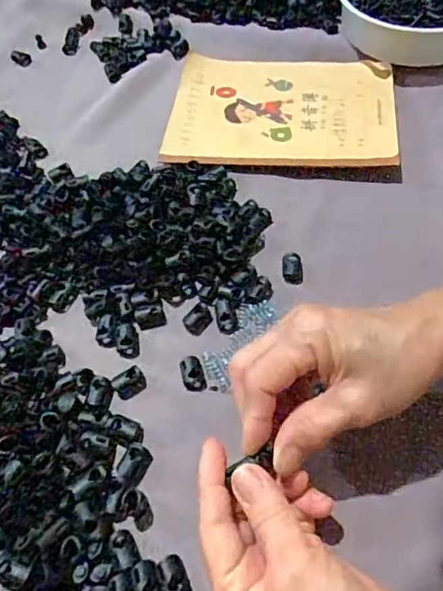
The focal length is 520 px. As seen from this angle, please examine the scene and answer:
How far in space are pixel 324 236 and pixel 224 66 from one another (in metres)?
0.221

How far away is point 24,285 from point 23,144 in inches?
6.39

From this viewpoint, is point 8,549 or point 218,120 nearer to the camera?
point 8,549

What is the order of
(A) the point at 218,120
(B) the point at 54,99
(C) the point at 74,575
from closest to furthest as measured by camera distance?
(C) the point at 74,575, (A) the point at 218,120, (B) the point at 54,99

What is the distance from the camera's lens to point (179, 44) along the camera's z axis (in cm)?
54.0

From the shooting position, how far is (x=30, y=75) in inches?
21.97

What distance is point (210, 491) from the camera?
269mm

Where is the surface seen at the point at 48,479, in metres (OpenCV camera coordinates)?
(-0.096, 0.102, 0.317)

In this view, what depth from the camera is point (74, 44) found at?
57.0 centimetres

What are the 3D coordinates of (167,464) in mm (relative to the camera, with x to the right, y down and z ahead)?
(-31, 100, 330)

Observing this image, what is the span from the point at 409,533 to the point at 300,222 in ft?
0.758

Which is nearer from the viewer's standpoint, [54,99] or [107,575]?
[107,575]

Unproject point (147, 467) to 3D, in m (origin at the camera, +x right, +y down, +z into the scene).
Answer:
(-0.043, 0.101, 0.327)

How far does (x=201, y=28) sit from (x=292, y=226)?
288 mm

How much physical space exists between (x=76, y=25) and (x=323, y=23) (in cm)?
28.4

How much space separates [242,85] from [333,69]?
0.092 meters

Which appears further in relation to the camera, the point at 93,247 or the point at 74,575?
the point at 93,247

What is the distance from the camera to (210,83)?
1.635ft

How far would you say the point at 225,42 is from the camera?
1.820 feet

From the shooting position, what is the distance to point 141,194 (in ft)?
1.385

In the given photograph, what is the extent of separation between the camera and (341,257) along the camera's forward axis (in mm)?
415

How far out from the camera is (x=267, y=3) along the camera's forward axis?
20.93 inches

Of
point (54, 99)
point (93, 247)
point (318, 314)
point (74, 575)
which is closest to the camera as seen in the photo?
point (318, 314)
